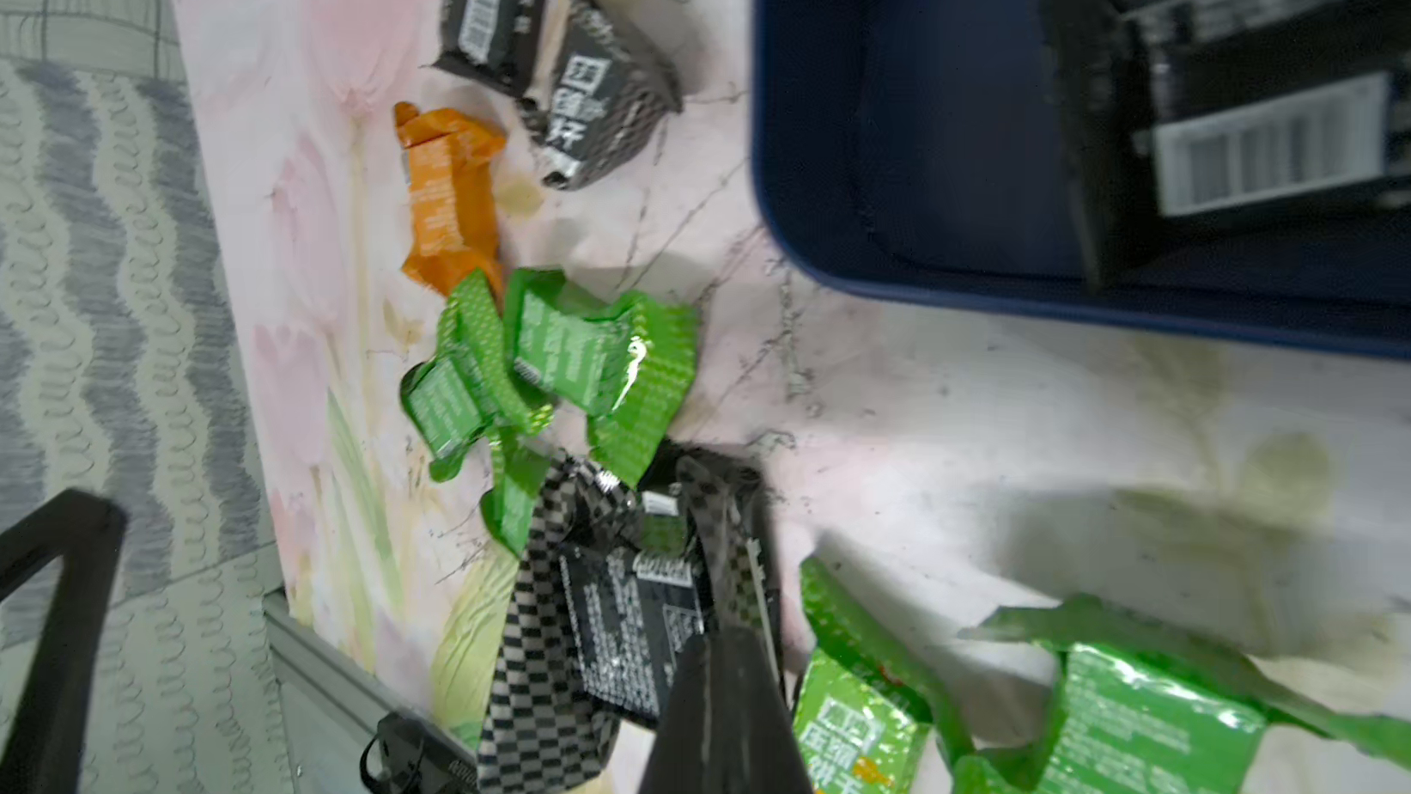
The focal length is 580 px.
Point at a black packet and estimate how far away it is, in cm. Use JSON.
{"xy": [1321, 81], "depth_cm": 8.6}
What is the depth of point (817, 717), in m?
0.160
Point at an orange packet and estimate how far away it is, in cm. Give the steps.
Position in the image: (451, 149)
Edge pixels: (448, 293), (449, 109)
Apparent size = √((449 − 448)² + (293 − 109)²) = 184 px
Real size ≈ 7.0 cm
Distance from the camera = focal length × real size ÷ apparent size = 580 × 7.0 ÷ 184 = 22.1 cm
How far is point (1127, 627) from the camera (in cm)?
12.2
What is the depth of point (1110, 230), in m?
0.109
